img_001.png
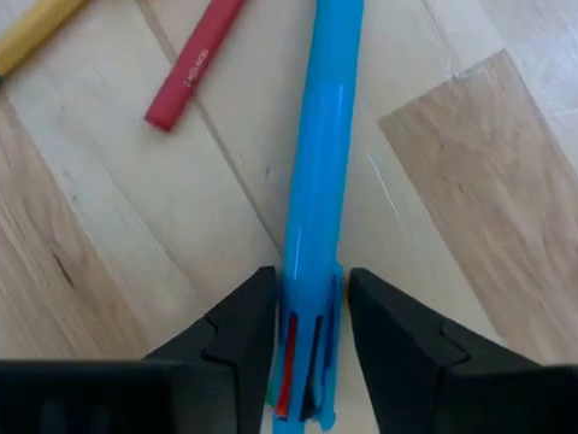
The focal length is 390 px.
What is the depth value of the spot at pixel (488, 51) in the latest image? 89 millimeters
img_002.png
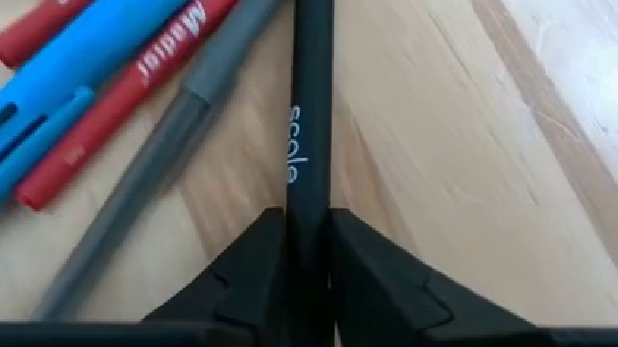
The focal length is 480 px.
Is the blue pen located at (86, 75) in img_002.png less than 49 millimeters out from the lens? no
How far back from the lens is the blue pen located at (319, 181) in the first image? 82 millimeters
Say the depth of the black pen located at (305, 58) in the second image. 86 millimeters
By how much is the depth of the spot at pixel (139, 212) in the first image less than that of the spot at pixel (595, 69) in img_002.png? 20 millimeters
